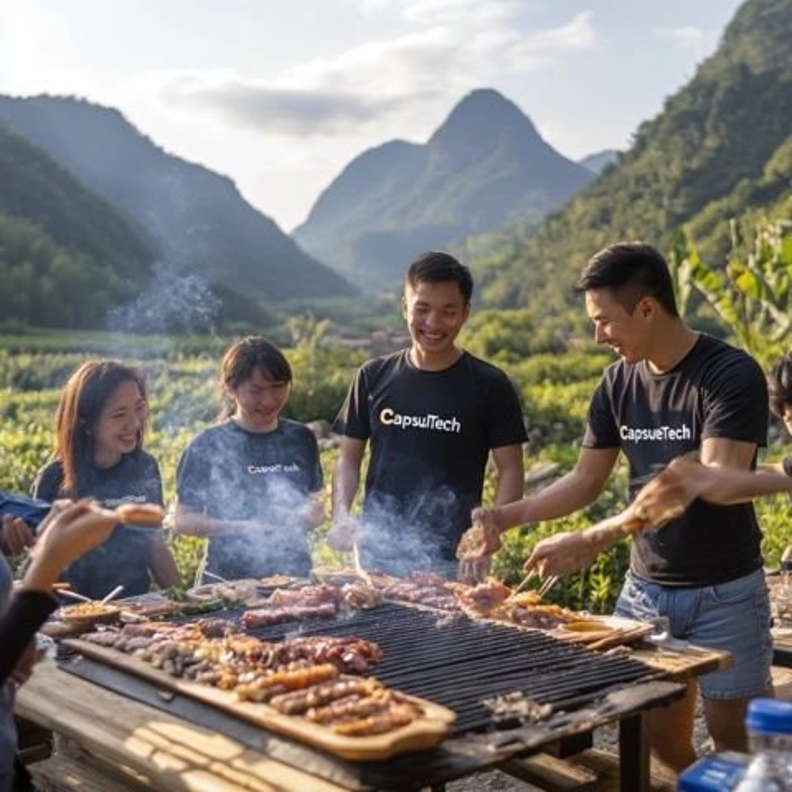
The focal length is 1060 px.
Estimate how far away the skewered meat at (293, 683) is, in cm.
332.0
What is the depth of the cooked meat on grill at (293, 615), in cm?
444.9
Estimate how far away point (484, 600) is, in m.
4.51
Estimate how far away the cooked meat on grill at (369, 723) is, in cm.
289.8
